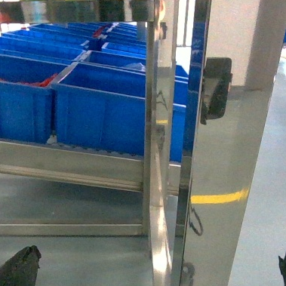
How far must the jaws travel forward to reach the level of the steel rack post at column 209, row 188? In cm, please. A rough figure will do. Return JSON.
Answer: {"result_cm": 9}
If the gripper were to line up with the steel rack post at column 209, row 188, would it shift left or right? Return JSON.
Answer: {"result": "right"}
